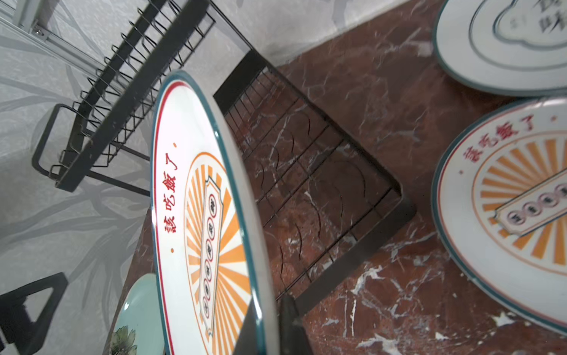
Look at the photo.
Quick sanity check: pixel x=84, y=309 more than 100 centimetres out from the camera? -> Nope
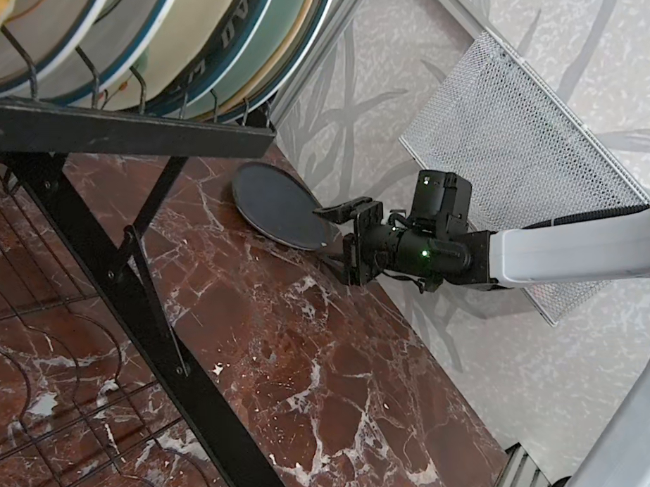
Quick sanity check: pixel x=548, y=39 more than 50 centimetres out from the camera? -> Yep
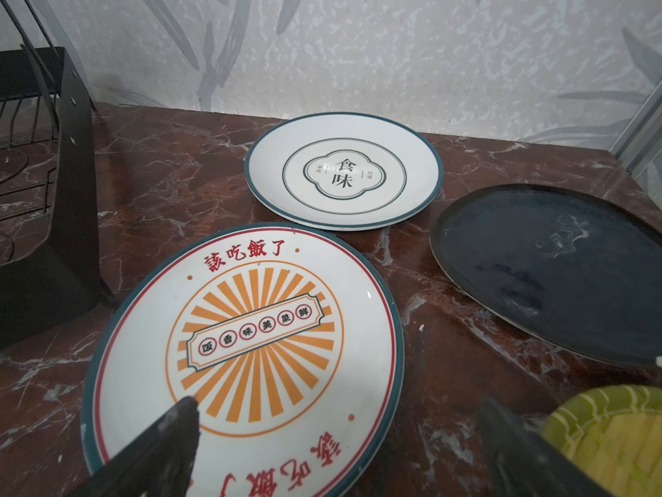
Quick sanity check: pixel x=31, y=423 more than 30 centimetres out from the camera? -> Nope
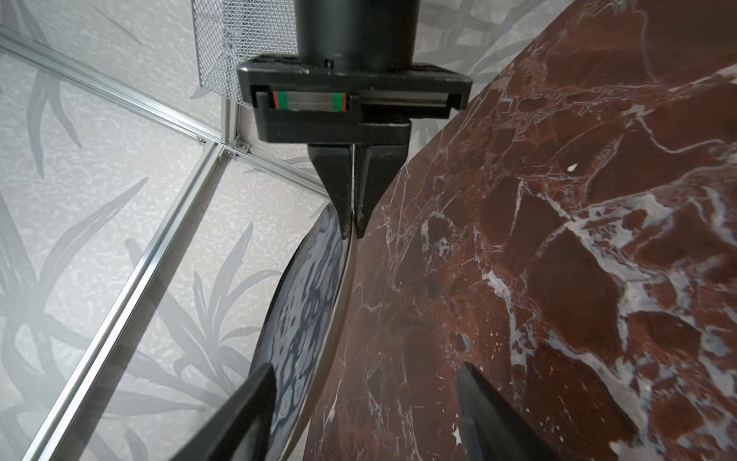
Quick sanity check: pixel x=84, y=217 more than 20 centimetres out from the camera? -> Yep
